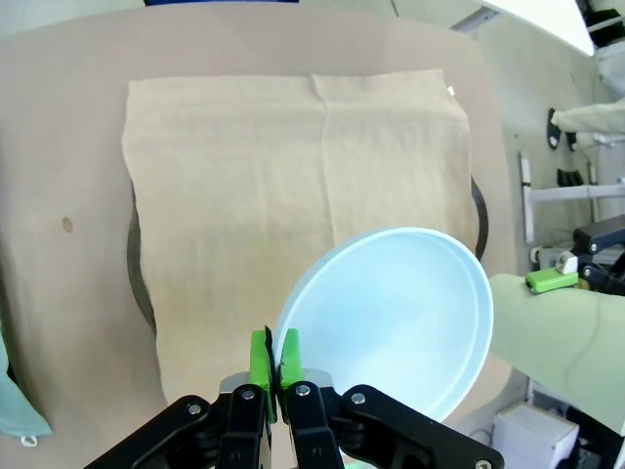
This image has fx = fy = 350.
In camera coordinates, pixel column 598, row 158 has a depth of 2007 millimeters.
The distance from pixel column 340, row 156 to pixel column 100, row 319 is 311 millimeters.
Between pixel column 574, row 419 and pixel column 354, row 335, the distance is 2361 millimeters.
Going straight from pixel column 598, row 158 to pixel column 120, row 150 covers 3021 millimeters.
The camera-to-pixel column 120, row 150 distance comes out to 318 millimeters.
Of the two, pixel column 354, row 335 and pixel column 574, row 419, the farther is pixel column 574, row 419.
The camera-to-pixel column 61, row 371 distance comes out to 302 millimeters.
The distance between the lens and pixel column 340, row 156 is 383 millimeters.
